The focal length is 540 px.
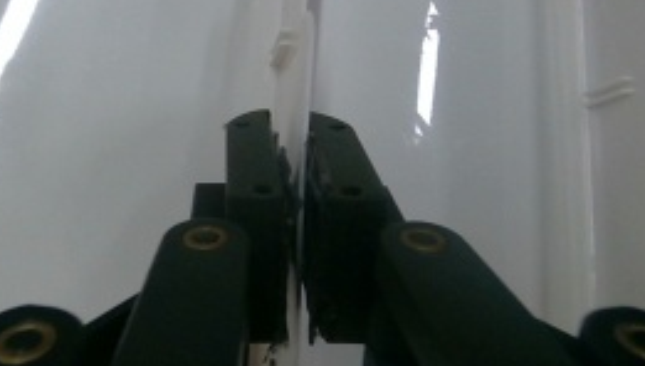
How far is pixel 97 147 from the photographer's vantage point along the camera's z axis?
17.1 cm

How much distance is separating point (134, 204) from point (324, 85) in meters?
0.08

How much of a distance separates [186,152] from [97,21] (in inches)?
2.22

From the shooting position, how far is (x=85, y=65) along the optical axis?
174 millimetres

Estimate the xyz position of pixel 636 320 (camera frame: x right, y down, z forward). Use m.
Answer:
(0.037, 0.016, 0.070)

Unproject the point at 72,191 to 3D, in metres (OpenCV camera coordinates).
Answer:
(-0.082, 0.003, 0.167)

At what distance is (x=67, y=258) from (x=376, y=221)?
120mm

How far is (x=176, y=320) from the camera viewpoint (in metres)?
0.06

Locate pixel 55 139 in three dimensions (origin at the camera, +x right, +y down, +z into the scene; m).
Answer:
(-0.089, -0.014, 0.168)

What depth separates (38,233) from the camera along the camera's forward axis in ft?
0.53

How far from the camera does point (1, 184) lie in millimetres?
162

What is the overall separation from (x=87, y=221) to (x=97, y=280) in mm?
19

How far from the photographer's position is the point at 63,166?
0.17m

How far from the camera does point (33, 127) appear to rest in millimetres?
167

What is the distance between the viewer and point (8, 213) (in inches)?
6.36

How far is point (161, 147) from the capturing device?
6.93 inches
